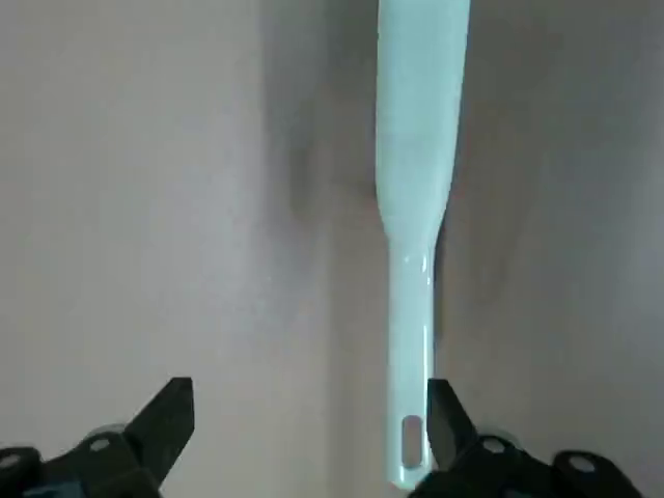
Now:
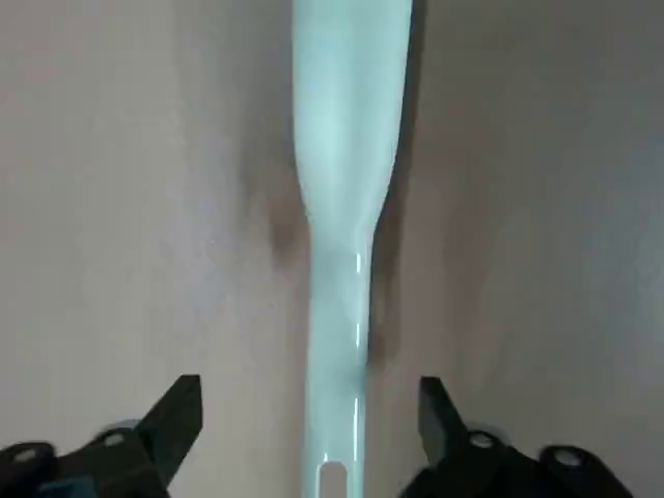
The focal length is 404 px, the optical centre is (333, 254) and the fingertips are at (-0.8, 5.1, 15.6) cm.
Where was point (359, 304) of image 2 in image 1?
[426, 296]
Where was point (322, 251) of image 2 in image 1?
[398, 257]
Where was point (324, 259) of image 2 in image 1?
[400, 263]
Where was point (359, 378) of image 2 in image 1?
[427, 353]
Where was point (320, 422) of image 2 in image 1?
[401, 384]
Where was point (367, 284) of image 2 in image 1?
[431, 279]
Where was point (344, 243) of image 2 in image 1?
[415, 248]
